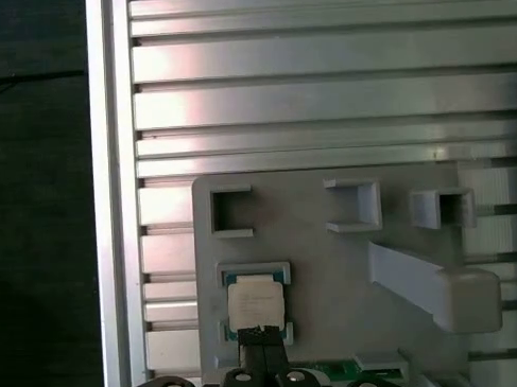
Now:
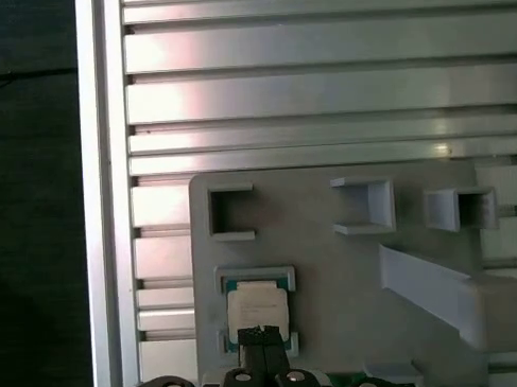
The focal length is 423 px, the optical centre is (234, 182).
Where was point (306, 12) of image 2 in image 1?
[300, 25]
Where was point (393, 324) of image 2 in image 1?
[381, 315]
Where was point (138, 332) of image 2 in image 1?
[145, 323]
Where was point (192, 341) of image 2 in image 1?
[195, 331]
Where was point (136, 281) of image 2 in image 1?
[143, 275]
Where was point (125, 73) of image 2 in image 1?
[133, 82]
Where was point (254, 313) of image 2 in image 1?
[252, 304]
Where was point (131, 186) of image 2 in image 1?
[138, 187]
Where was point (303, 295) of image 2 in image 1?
[297, 288]
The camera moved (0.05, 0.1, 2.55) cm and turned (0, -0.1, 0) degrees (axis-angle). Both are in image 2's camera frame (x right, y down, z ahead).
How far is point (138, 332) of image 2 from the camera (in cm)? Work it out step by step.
Same point in image 1: (145, 323)
Lens distortion: small
Corrected for the turn = (145, 323) rotated by (0, 0.1, 0) degrees = (146, 323)
Shift in y = 323 − 332 = -9 px, too small to triangulate
Depth ≈ 32.4 cm
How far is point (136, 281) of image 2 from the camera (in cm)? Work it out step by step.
Same point in image 1: (143, 275)
Lens distortion: small
Corrected for the turn = (143, 275) rotated by (0, 0.1, 0) degrees = (144, 275)
Shift in x = 144 − 136 = 8 px, too small to triangulate
Depth ≈ 32.6 cm
